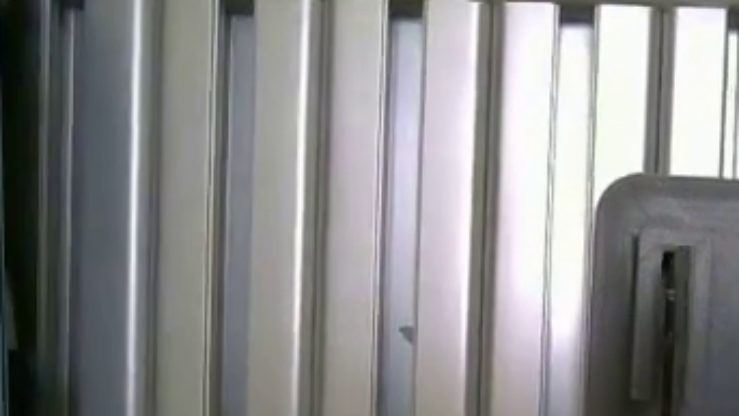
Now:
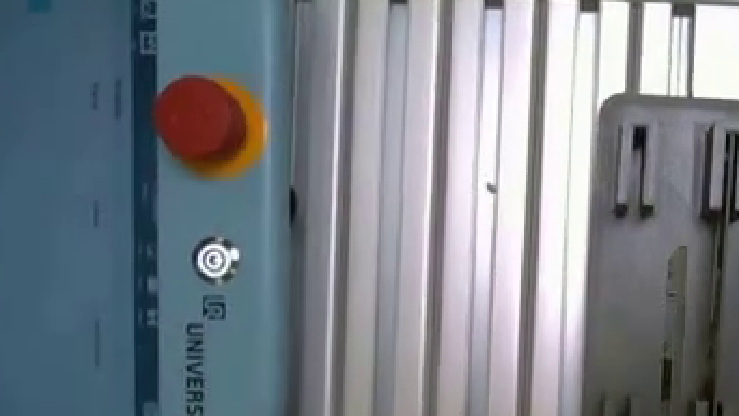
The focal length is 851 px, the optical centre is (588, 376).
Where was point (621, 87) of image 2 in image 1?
[637, 159]
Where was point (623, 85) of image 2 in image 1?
[641, 155]
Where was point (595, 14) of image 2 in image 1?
[589, 27]
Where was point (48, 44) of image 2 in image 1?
out of view
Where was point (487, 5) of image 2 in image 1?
[396, 14]
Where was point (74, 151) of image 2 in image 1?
out of view
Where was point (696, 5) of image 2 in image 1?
out of view
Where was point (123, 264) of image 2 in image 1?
out of view
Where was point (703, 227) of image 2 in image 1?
out of view
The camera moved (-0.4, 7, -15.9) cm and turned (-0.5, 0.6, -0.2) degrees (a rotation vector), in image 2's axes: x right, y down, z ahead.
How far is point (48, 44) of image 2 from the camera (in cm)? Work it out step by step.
Same point in image 1: out of view, so can't triangulate
Depth ≈ 32.0 cm
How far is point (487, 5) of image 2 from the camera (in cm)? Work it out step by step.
Same point in image 1: (396, 14)
Lens distortion: small
Corrected for the turn = (396, 14) rotated by (0.5, -0.6, 0.2) degrees = (387, 4)
Parallax in x = 387 - 487 = -100 px
Pixels from centre = 387 - 588 = -201 px
Depth = (focal length × move right - pixels from centre × move ahead) / parallax = (851 × (-0.4) - (-201) × (-15.9)) / (-100) = (-340.4 - 3195.9) / (-100) = -3536.3 / (-100) = 35.4 cm
